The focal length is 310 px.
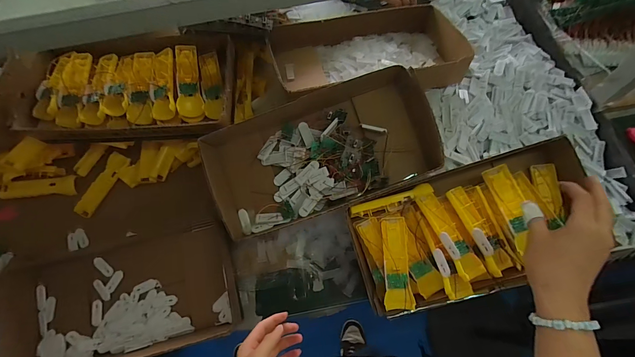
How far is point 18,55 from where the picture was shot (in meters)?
0.710

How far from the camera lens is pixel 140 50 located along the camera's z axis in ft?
2.352

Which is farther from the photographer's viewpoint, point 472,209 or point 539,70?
point 539,70

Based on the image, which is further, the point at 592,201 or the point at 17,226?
the point at 17,226

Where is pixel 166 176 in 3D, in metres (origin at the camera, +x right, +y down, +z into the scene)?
(-0.355, -0.004, 0.733)

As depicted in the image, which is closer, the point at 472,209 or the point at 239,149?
the point at 472,209

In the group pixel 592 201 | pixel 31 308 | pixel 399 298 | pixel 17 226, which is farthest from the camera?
pixel 17 226

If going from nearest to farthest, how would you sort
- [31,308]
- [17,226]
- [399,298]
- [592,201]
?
[592,201] < [399,298] < [31,308] < [17,226]

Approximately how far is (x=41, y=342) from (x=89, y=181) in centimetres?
34.7

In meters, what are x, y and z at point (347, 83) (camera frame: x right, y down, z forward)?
(0.058, -0.185, 0.606)

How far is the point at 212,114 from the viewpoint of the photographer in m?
0.648

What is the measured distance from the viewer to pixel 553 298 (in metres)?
0.328

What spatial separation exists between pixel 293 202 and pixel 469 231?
0.335 metres

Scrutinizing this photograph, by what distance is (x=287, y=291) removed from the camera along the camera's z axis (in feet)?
2.159

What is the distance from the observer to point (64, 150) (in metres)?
0.766

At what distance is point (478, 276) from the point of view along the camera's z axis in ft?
1.762

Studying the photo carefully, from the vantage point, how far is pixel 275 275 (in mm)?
668

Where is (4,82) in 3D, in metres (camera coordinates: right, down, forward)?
(-0.674, -0.206, 0.669)

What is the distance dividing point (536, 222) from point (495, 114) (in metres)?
0.455

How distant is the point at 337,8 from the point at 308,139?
537 mm

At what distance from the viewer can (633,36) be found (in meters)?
0.812

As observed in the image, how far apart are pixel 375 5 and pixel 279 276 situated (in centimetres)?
85.2

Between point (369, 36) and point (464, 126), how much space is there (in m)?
0.328
